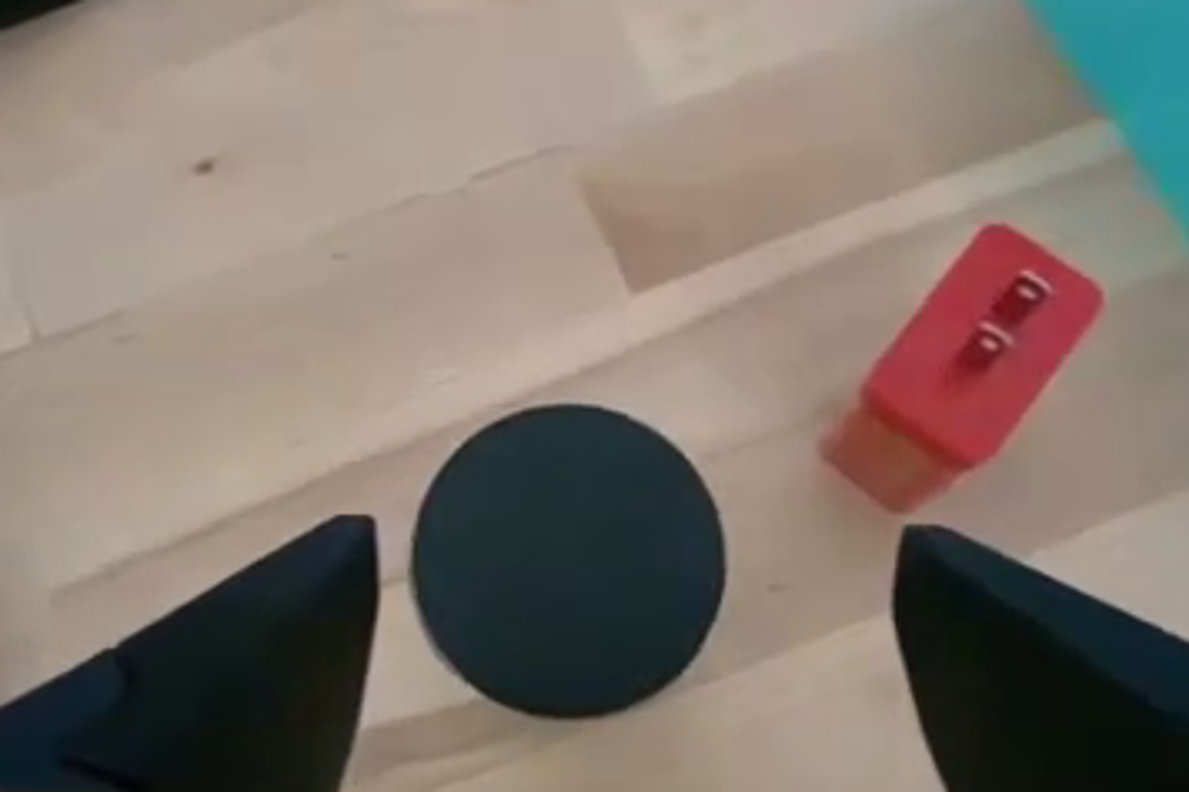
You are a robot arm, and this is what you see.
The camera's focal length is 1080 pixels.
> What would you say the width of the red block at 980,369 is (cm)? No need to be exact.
3 centimetres or so.
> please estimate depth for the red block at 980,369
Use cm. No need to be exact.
I'd estimate 21 centimetres.
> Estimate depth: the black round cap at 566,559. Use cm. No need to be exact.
I'd estimate 16 centimetres.
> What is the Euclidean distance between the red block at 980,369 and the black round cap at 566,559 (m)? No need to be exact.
It's about 0.10 metres.
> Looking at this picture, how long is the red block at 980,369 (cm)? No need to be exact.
Roughly 6 centimetres at its longest.
